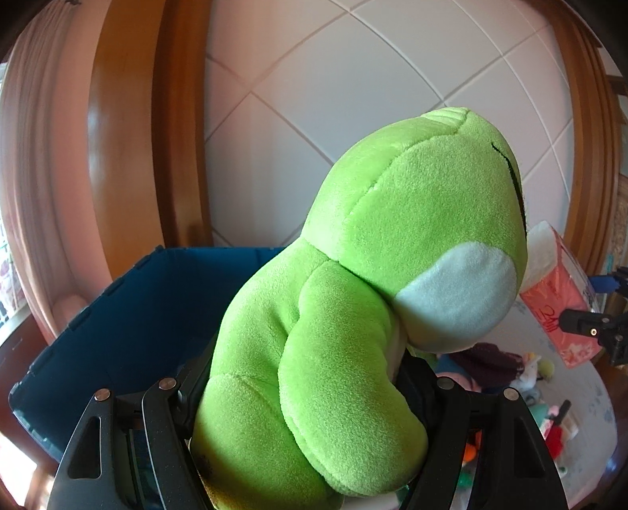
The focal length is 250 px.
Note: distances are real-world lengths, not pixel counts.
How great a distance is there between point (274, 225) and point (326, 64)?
1.753 ft

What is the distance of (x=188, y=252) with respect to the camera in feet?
1.893

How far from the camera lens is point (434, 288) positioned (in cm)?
7.3

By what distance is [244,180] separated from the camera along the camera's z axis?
27.64 inches

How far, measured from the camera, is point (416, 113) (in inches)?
24.18

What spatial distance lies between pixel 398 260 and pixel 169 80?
76.2 cm

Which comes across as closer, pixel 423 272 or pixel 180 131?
pixel 423 272

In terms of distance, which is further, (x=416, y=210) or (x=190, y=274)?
(x=190, y=274)

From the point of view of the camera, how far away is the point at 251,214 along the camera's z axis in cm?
74.6

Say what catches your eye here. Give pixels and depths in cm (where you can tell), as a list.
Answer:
- pack (560, 298)
- green frog plush (352, 294): 7.4 cm

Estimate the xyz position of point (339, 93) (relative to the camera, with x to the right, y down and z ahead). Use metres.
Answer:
(0.077, -0.469, 0.601)

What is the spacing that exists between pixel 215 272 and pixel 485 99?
3.368 feet

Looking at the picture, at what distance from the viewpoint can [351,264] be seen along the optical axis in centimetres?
8.2

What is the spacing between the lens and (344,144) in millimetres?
663

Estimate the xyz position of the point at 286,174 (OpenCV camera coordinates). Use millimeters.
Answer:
(-80, -239, 698)

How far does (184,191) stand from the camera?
1.995ft

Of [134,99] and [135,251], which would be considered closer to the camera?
[134,99]
